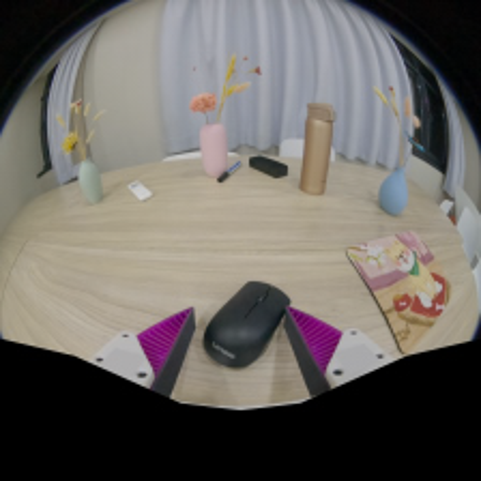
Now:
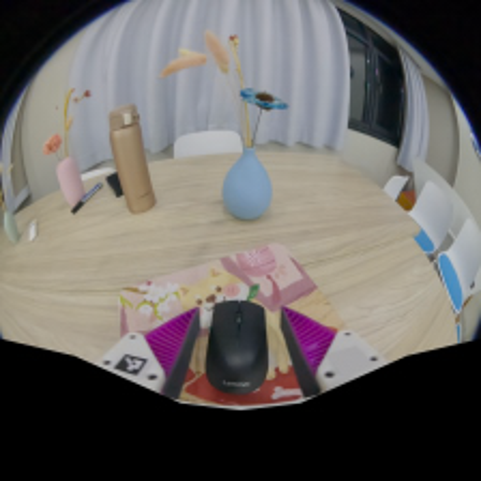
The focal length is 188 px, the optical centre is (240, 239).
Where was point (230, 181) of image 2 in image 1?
[392, 186]
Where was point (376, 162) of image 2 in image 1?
[429, 185]
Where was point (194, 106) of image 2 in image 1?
[297, 114]
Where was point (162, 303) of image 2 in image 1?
[380, 258]
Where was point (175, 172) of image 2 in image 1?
hidden
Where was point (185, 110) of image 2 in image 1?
[291, 116]
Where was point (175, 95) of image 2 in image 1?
[281, 100]
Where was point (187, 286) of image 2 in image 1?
[388, 248]
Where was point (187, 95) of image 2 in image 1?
[293, 103]
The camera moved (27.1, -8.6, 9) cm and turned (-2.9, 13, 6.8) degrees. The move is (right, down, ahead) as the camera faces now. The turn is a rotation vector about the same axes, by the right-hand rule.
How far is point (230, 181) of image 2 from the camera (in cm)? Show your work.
In image 1: (392, 186)
Lens distortion: too large to triangulate
Depth by eye ≈ 28.4 cm
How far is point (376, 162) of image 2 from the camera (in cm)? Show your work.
In image 1: (429, 185)
Lens distortion: too large to triangulate
Depth by eye ≈ 123.8 cm
